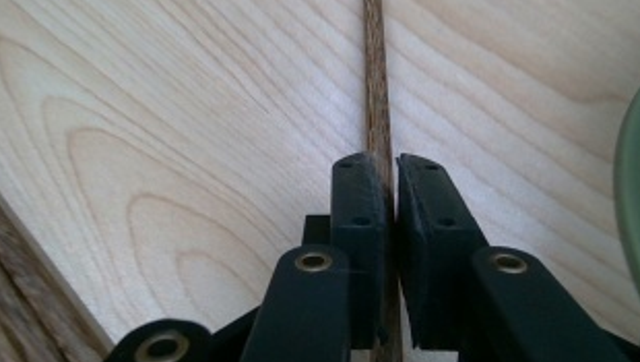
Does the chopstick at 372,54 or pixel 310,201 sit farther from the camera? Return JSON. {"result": "chopstick at 372,54"}
